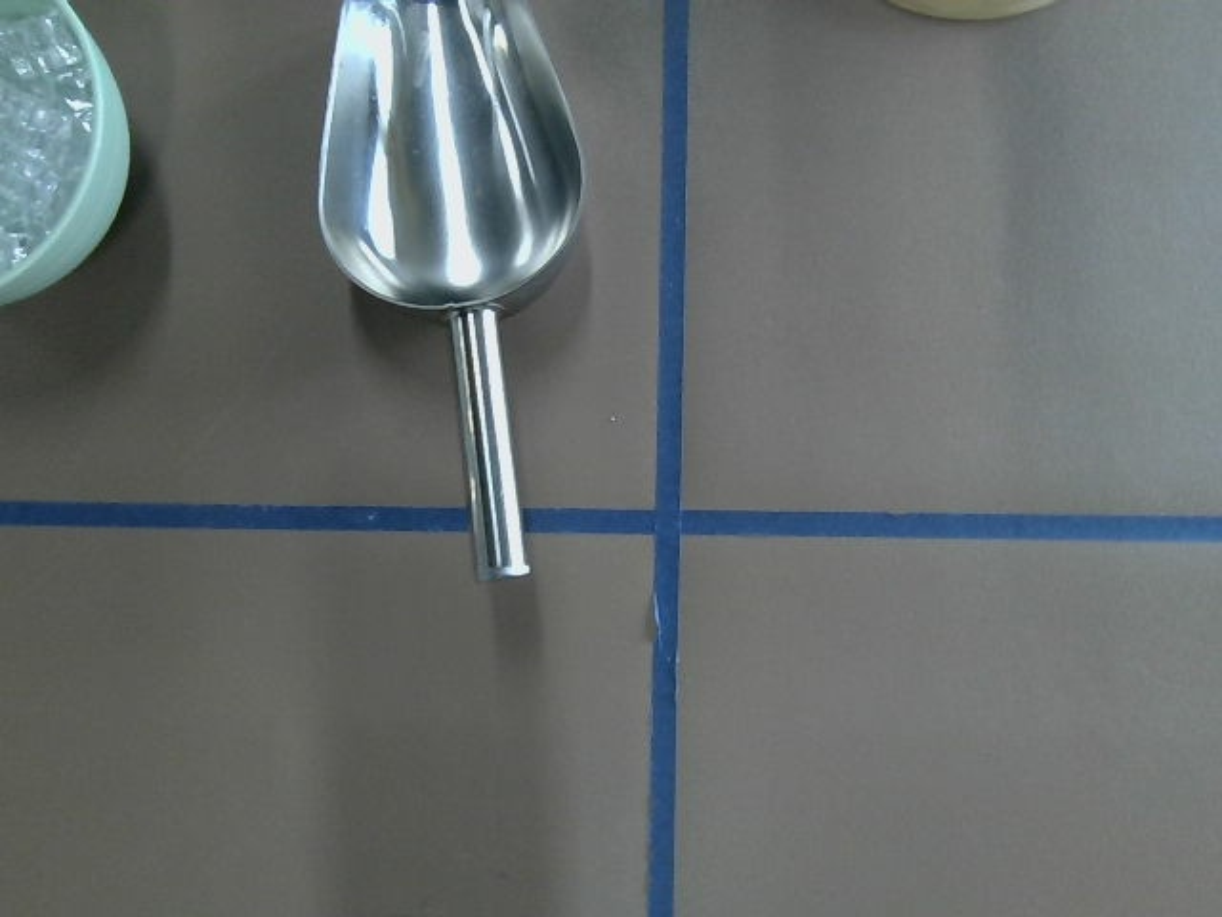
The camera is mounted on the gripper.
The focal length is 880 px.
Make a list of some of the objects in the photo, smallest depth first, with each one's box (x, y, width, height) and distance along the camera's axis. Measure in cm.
- light green bowl: [0, 0, 130, 308], 31.4 cm
- metal scoop: [319, 0, 263, 581], 33.4 cm

